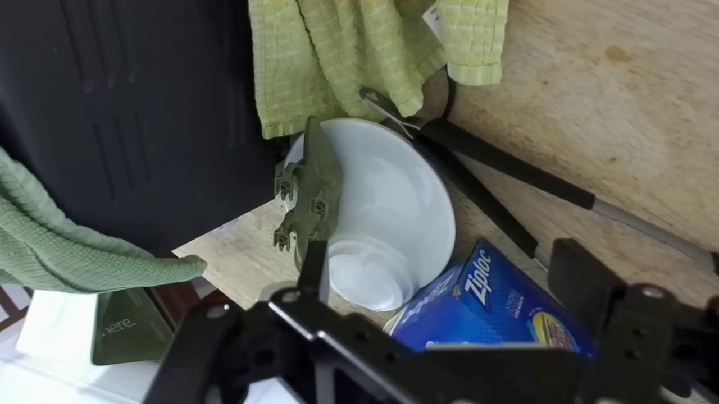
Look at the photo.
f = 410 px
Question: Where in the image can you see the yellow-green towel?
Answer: [337, 68]

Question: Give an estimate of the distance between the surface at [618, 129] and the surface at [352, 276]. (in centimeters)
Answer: Roughly 26.3 cm

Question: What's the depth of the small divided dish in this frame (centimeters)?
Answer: This image doesn't seem to have a small divided dish in it.

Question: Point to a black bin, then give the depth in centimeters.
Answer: [141, 111], 24.5 cm

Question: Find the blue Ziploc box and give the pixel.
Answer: [494, 309]

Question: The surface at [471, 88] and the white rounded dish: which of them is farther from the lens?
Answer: The white rounded dish

